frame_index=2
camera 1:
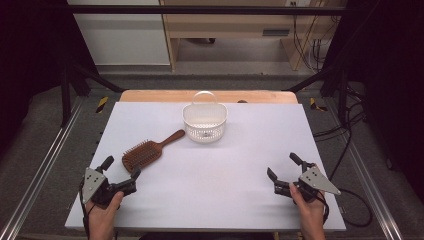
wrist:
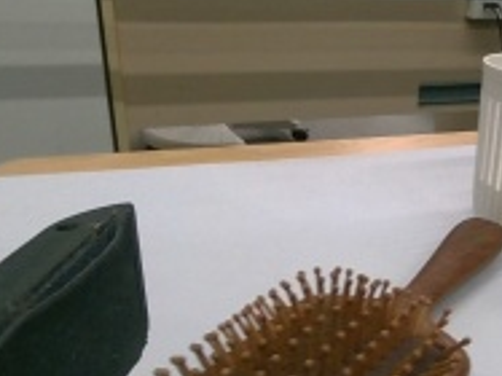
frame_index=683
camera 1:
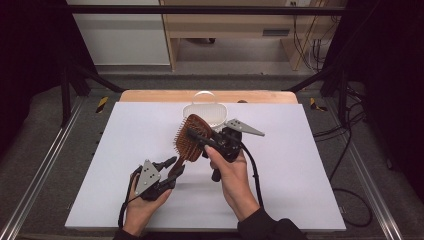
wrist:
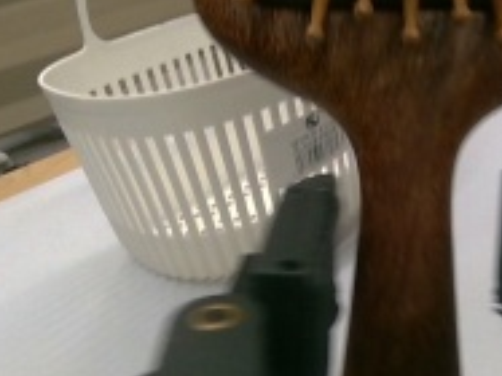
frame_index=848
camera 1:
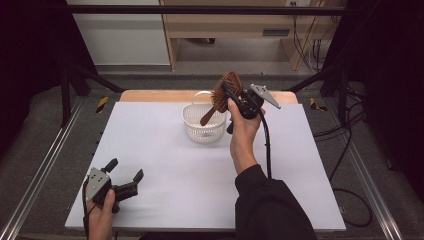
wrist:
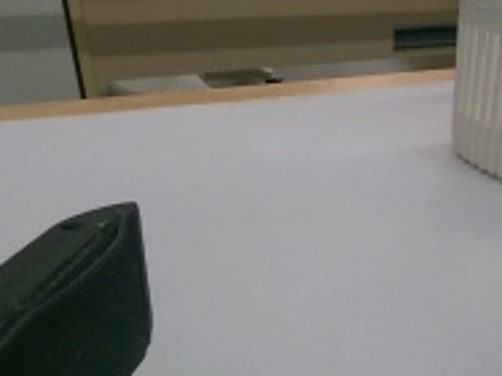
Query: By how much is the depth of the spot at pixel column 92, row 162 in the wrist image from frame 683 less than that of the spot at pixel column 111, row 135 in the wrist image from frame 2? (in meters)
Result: 1.20m.
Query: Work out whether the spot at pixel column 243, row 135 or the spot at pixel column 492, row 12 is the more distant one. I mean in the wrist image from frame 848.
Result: The spot at pixel column 243, row 135.
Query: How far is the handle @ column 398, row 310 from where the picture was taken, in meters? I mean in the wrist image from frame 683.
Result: 0.08m.
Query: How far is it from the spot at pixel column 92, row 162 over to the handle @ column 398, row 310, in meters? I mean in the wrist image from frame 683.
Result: 0.22m.
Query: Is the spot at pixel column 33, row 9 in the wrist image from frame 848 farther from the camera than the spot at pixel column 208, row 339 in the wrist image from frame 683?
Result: Yes.
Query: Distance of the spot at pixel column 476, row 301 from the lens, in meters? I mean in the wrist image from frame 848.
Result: 0.23m.
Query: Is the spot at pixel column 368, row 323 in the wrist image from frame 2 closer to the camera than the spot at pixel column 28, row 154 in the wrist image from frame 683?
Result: Yes.
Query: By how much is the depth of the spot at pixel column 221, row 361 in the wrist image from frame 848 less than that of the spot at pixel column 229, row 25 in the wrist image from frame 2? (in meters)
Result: 1.22m.
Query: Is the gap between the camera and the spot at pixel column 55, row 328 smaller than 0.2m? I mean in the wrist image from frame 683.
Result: No.
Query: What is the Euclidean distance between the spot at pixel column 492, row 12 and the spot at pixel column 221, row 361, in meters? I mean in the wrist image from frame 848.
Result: 0.21m.
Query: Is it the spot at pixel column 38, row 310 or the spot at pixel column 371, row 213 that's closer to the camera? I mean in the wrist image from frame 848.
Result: The spot at pixel column 38, row 310.
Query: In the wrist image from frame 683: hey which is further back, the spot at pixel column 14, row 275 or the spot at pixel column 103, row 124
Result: The spot at pixel column 14, row 275.
